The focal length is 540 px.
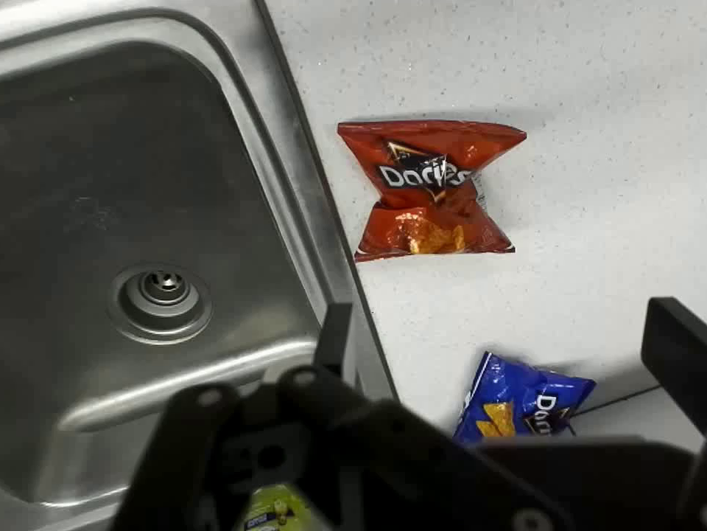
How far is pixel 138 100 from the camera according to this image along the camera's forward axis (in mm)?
467

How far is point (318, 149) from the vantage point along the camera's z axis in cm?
42.4

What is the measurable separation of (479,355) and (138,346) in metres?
0.407

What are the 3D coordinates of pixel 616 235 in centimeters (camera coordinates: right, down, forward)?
(26.1, -3.0, 51.6)

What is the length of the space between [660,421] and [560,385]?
0.503 feet

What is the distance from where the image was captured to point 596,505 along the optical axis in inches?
3.12

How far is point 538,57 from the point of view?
1.326 ft

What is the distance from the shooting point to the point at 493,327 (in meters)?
0.565

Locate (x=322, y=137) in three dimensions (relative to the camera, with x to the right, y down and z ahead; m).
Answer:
(-0.023, -0.098, 0.419)

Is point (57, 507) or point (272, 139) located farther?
point (57, 507)

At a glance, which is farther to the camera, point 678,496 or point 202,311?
point 202,311

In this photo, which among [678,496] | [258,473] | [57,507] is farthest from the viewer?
[57,507]

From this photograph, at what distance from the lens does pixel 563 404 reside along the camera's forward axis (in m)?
0.629

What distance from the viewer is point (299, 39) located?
1.234ft

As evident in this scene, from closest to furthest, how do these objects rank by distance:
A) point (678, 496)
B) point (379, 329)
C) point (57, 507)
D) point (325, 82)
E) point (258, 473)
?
1. point (678, 496)
2. point (258, 473)
3. point (325, 82)
4. point (379, 329)
5. point (57, 507)

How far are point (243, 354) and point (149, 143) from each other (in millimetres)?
288

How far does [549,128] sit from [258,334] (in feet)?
1.370

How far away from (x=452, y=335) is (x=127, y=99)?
0.373 meters

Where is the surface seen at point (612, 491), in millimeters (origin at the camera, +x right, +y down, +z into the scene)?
(41, 35, 82)

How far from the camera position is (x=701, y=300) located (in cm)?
58.8

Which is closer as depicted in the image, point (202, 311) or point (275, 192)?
point (275, 192)

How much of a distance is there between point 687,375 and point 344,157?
1.095 ft

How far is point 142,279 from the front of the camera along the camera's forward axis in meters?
0.635
